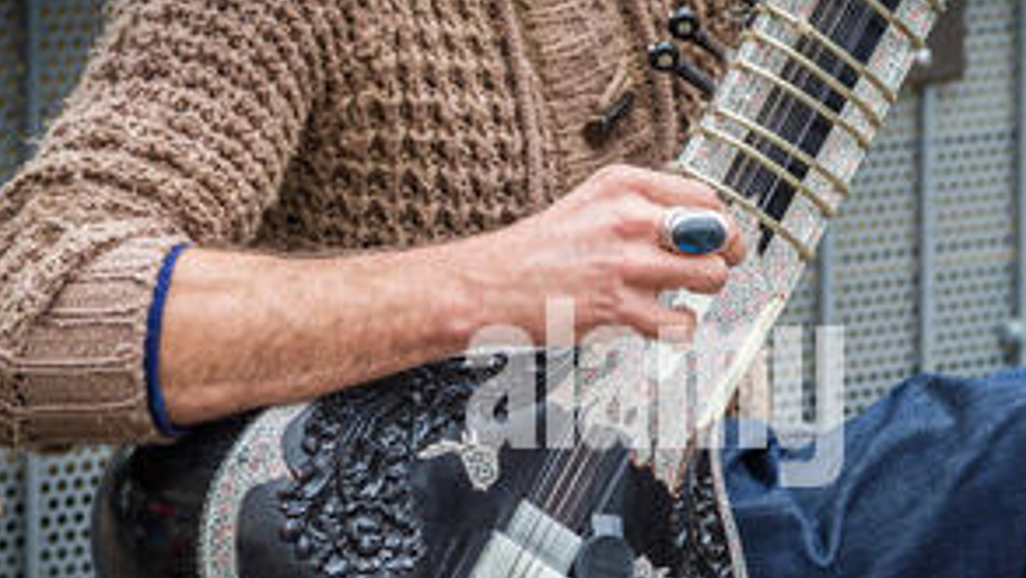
the fret near (x=807, y=96) camera range - 1.5 m
